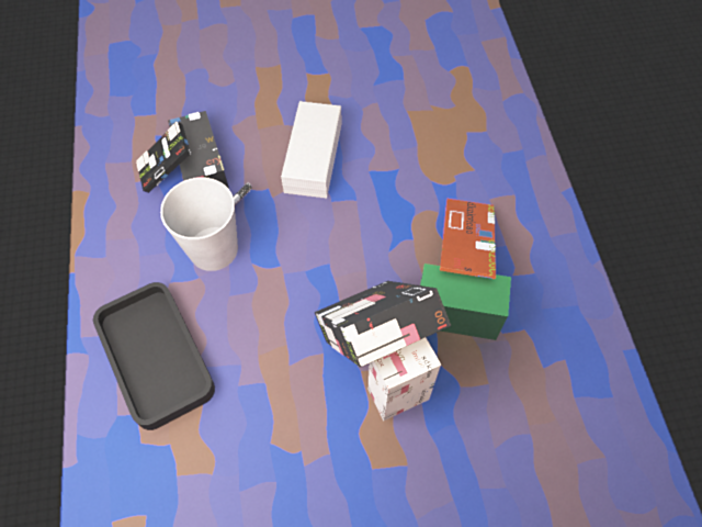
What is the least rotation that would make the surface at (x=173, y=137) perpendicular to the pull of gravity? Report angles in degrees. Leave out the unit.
38
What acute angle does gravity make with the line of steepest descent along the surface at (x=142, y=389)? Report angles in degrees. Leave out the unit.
90
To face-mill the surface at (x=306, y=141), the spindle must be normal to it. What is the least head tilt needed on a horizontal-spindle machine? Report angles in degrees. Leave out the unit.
90
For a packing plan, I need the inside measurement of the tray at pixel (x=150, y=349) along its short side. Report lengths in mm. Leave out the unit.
77
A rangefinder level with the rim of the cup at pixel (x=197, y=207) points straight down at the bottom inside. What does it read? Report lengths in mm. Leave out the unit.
88
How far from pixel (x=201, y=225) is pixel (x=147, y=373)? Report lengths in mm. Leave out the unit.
187
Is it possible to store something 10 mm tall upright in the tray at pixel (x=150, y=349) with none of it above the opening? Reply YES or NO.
YES
